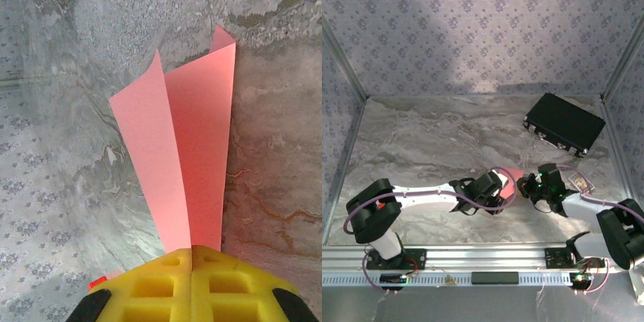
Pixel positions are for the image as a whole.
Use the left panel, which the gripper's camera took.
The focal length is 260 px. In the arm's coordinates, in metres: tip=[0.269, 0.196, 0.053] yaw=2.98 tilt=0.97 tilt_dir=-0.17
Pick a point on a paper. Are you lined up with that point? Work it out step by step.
Paper: at (188, 154)
Where the gripper would land if it went straight down: (264, 220)
Offset right in the picture ≈ -0.032 m
Offset up in the picture ≈ 0.024 m
Picture right, in the arm's axes = (cos(yaw), sin(yaw)) = (cos(2.98), sin(2.98)) = (-0.987, 0.161)
Picture up, in the arm's axes = (-sin(yaw), cos(yaw)) = (-0.161, -0.987)
Move = offset right × picture right + offset up × picture up = -0.032 × (-0.987, 0.161) + 0.024 × (-0.161, -0.987) = (0.028, -0.029) m
Target = tip + move = (0.269, 0.196) + (0.028, -0.029) = (0.297, 0.167) m
Distance to move = √(0.028² + (-0.029)²) = 0.040 m
Lined up (within 0.02 m)? 0.040 ≥ 0.02, so no
